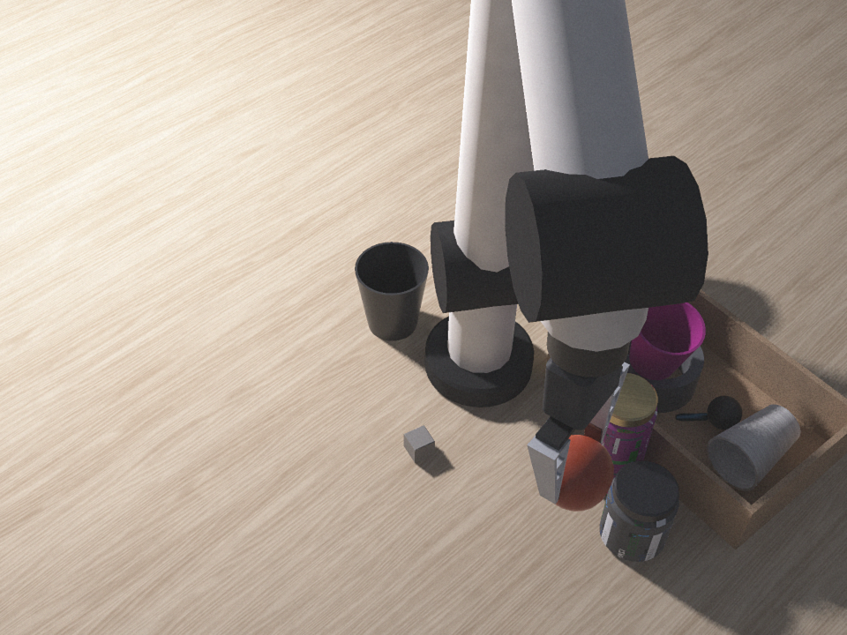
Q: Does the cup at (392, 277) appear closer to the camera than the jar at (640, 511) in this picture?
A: No.
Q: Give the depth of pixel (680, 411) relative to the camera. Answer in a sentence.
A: The photo places pixel (680, 411) at a depth of 1.26 metres.
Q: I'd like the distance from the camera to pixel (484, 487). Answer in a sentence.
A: The distance between the lens and pixel (484, 487) is 1.20 metres.
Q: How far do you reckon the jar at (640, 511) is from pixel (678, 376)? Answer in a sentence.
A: From the jar at (640, 511) to pixel (678, 376) it is 0.28 metres.
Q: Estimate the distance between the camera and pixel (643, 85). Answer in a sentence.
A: The distance between the lens and pixel (643, 85) is 1.69 metres.
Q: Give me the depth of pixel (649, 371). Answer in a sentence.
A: Pixel (649, 371) lies at roughly 1.22 metres from the camera.
